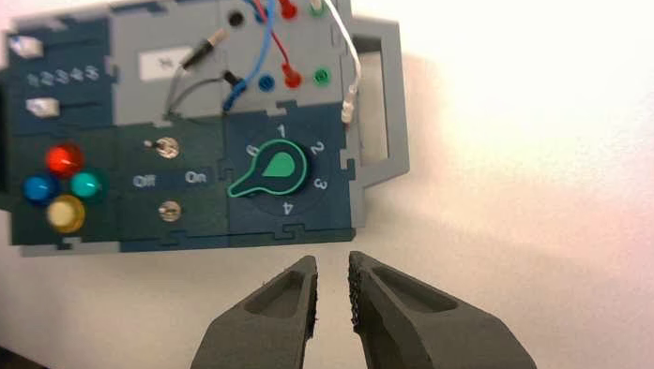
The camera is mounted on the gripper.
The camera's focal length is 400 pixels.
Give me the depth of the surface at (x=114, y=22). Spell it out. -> Three hundred forty-seven millimetres
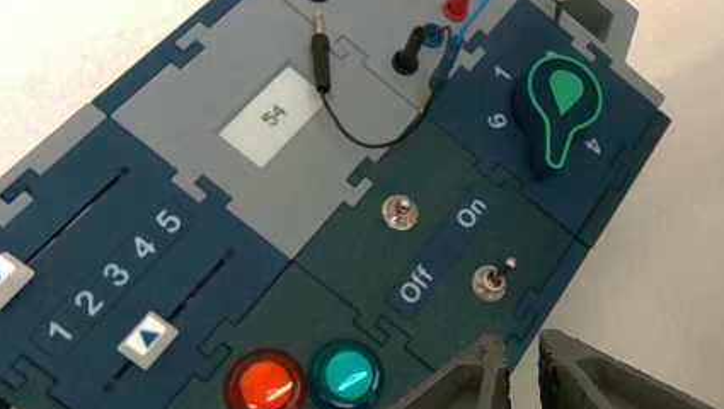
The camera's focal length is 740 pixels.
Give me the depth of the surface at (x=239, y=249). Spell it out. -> Three hundred thirty-one millimetres
